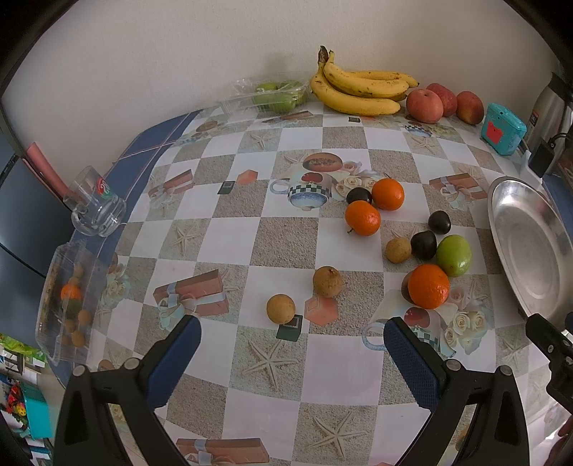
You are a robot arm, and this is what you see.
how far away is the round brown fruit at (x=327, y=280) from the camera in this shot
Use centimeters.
17.8
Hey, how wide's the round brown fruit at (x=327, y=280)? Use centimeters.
2.6
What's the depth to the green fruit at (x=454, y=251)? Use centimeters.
15.4
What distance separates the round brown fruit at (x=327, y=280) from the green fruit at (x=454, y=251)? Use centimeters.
11.9
